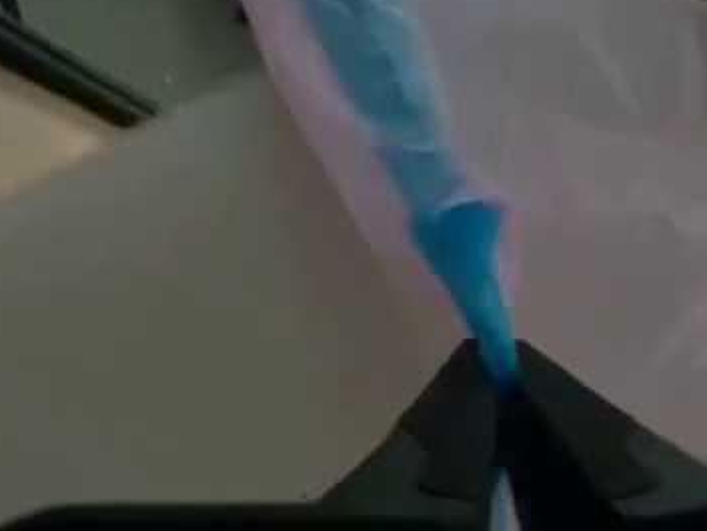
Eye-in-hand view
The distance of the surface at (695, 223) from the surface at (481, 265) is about 0.053 m.
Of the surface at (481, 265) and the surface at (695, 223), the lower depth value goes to the surface at (481, 265).
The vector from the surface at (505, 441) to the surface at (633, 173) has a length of 0.065 m.
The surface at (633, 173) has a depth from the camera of 0.123 m.
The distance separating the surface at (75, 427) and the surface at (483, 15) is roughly 0.137 m.
